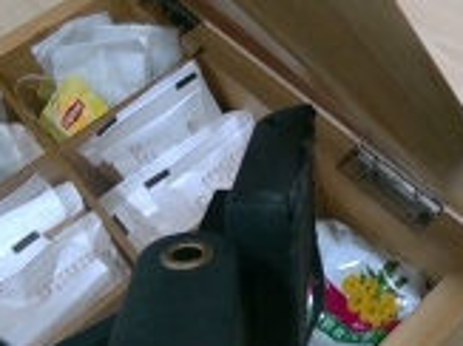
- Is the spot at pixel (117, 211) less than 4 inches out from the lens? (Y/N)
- N
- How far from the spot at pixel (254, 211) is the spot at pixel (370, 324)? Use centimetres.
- Straight line: 13.0 centimetres.
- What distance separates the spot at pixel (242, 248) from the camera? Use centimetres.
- 7.5 centimetres from the camera.
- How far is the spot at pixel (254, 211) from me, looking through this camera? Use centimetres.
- Somewhere near 7.3 centimetres.
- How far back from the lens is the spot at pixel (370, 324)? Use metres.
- The camera is 0.190 metres from the spot at pixel (370, 324).
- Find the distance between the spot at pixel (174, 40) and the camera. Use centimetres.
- 27.1 centimetres from the camera.
